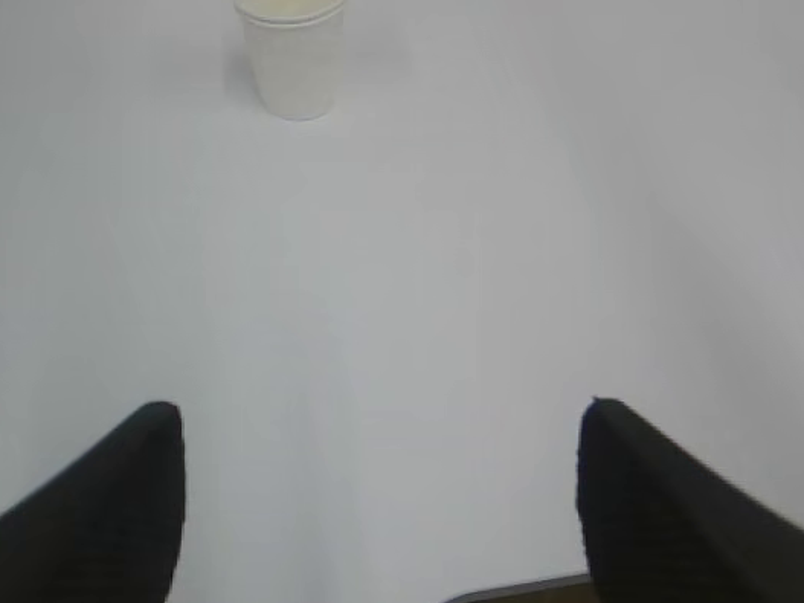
**Question:** can u tell if the cup is left or right of gripper
Format: JSON
**Answer:** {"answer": "left"}

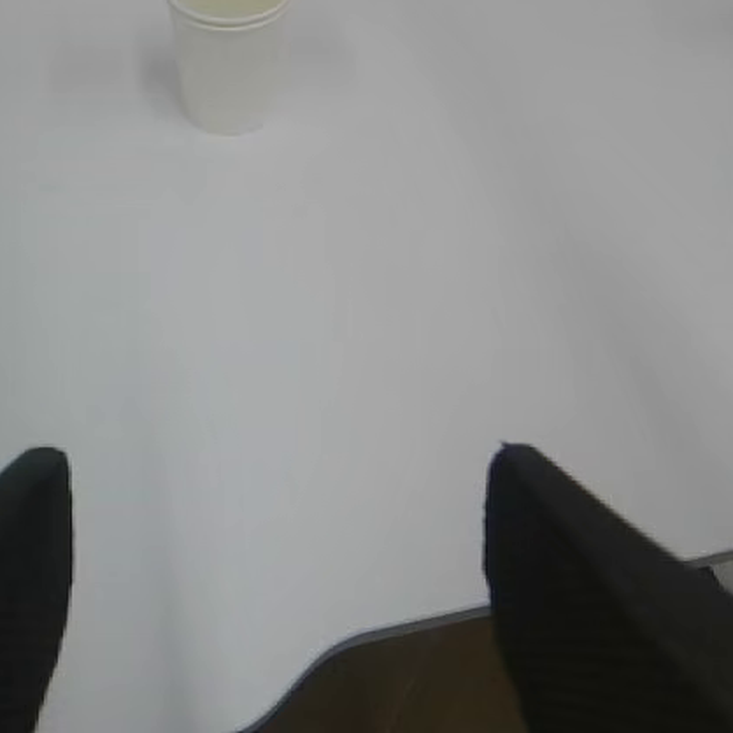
**Question:** can u tell if the paper cup is left or right of gripper
Format: JSON
**Answer:** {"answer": "left"}

